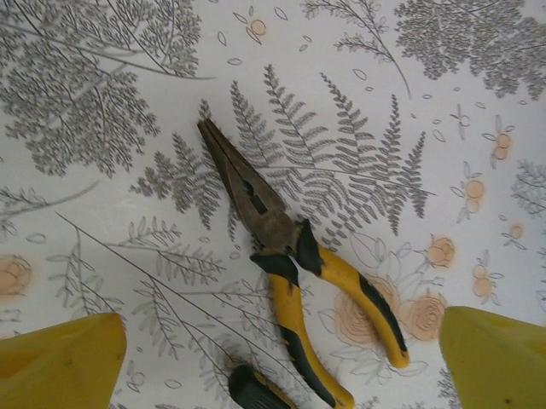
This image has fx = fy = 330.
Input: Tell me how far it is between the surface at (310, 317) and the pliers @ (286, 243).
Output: 47 millimeters.
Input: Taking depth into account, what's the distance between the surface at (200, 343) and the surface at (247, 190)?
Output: 79 millimeters.
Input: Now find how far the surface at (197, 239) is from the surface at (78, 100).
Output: 81 millimeters.
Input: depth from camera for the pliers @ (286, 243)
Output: 158 millimeters.
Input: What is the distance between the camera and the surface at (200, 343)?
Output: 163 millimeters.
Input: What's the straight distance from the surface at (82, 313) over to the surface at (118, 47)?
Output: 122 millimeters.
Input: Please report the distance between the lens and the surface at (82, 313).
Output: 149 millimeters.
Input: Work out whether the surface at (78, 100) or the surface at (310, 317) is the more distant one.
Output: The surface at (310, 317).
